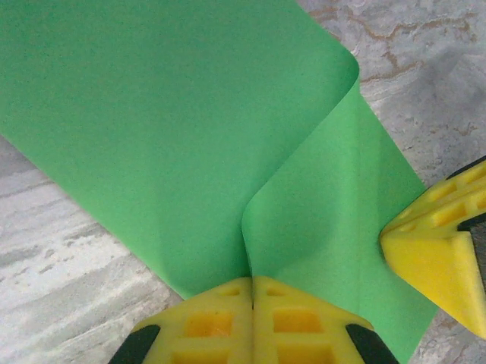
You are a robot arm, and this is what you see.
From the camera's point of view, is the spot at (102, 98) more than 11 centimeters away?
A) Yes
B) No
B)
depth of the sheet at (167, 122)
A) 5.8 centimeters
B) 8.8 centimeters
B)
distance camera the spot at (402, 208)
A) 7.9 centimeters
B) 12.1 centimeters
B)
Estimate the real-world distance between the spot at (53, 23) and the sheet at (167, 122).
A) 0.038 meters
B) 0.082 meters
A)
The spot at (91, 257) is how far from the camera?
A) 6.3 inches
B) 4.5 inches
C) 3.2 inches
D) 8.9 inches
C)
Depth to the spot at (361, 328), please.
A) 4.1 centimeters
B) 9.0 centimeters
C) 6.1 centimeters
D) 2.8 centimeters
C)
